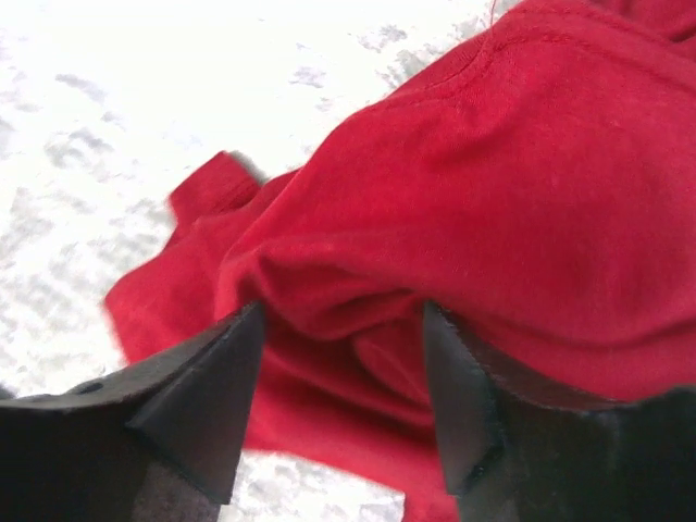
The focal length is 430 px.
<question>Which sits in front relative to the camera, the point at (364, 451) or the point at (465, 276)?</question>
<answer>the point at (465, 276)</answer>
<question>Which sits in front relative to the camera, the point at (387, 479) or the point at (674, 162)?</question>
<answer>the point at (674, 162)</answer>
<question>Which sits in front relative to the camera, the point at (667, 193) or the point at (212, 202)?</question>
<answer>the point at (667, 193)</answer>
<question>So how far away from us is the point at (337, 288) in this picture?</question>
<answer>140 mm</answer>
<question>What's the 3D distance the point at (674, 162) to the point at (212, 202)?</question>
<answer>171 mm</answer>
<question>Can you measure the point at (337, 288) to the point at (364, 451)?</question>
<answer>68 mm</answer>
